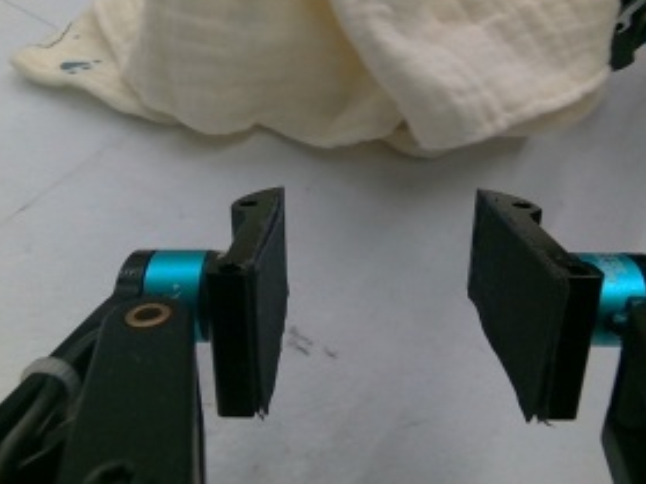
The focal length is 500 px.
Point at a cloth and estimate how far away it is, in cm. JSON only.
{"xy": [295, 38], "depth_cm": 17.5}
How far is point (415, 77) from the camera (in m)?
0.156
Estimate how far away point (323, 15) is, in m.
0.172
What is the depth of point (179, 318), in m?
0.069
